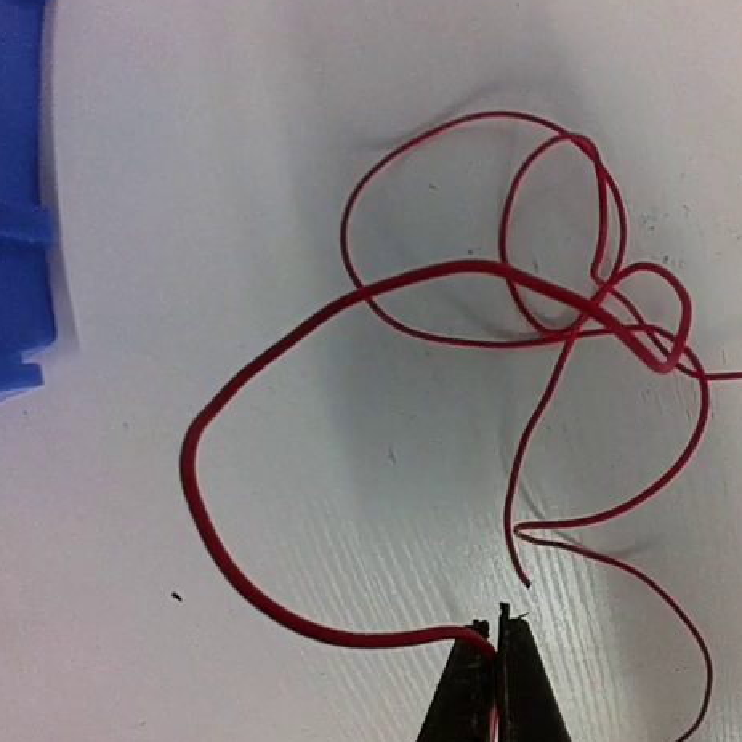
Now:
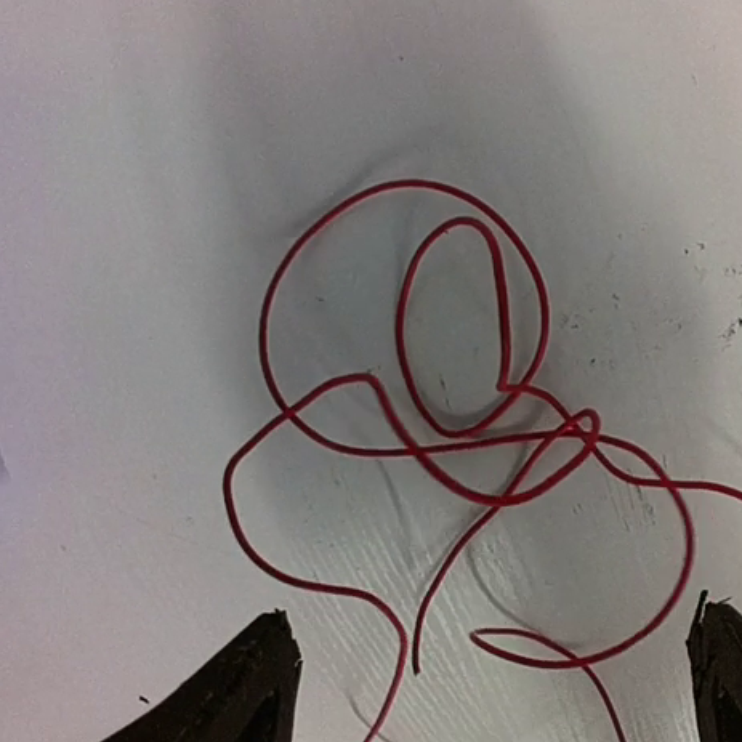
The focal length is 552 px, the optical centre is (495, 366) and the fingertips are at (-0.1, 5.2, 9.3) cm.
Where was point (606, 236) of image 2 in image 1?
[679, 157]
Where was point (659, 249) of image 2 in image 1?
[722, 172]
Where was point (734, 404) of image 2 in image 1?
out of view
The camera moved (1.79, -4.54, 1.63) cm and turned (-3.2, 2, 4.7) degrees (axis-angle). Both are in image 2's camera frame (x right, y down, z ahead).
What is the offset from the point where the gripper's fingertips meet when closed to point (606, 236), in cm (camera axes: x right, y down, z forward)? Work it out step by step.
In image 1: (679, 157)
Lens distortion: too large to triangulate
Depth by eye: about 14.3 cm
Right of the camera: about 3.0 cm
Down from the camera: about -3.5 cm
From the fingertips = (right, down, depth) - fingertips = (3.0, -3.5, 14.3) - (-0.1, 5.2, 9.3) = (3.1, -8.7, 5.0) cm
Between the fingers? no
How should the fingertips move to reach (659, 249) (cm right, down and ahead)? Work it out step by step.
In image 1: (722, 172)
Lens distortion: too large to triangulate
Depth by eye: about 14.3 cm
Right of the camera: about 4.5 cm
Down from the camera: about -3.2 cm
From the fingertips = (right, down, depth) - fingertips = (4.5, -3.2, 14.3) - (-0.1, 5.2, 9.3) = (4.6, -8.4, 5.0) cm
Between the fingers? no
